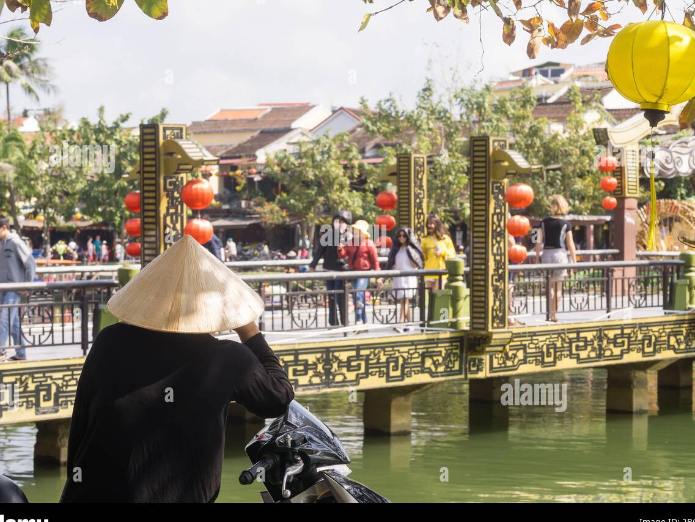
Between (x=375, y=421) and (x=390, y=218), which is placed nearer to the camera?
(x=375, y=421)

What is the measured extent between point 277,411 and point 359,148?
38.6 m

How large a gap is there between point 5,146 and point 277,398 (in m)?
34.9

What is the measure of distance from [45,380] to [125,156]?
26.0 metres

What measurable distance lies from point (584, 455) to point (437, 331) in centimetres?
223

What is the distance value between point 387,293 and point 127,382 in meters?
11.7

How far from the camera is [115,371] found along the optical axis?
3108 mm

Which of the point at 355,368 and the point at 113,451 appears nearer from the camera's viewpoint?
the point at 113,451

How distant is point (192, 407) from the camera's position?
122 inches

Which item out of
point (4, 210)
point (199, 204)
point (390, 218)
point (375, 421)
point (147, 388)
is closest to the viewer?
point (147, 388)

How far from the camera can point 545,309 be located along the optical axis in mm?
14851

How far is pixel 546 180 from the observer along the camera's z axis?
96.0 feet

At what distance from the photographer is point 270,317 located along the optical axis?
15.2 m

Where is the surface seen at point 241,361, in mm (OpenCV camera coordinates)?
(-302, 288, 3174)

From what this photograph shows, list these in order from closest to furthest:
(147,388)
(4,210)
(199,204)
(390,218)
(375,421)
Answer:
(147,388) → (199,204) → (375,421) → (390,218) → (4,210)

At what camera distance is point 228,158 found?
150 ft

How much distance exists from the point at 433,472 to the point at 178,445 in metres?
8.61

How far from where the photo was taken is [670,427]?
1411cm

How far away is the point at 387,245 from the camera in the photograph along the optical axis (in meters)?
18.7

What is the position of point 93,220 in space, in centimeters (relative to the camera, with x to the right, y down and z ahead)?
(-863, -137, 3780)

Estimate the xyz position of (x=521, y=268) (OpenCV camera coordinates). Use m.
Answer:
(1.91, 0.08, 12.16)

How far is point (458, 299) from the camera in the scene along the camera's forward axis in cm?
1198

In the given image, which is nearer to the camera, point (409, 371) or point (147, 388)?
point (147, 388)
